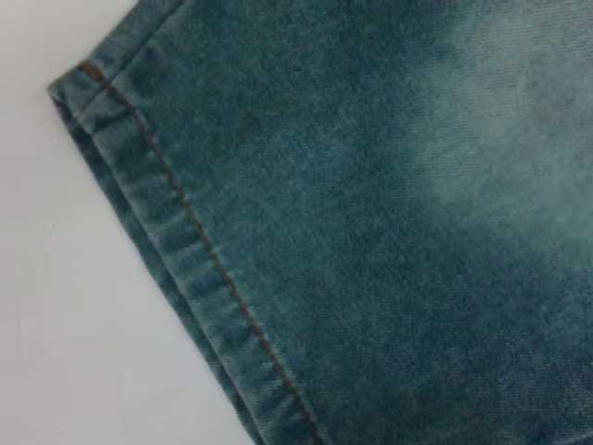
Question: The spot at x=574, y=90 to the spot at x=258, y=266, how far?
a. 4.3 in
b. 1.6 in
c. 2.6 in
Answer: a

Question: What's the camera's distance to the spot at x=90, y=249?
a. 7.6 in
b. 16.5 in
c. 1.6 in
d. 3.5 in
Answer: a

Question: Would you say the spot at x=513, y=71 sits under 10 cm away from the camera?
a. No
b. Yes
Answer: a

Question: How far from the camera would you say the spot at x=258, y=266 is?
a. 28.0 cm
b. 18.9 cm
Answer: b

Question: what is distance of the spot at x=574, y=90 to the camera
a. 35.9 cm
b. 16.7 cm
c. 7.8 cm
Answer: b

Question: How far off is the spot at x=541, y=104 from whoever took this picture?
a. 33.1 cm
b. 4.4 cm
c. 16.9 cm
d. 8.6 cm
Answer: c

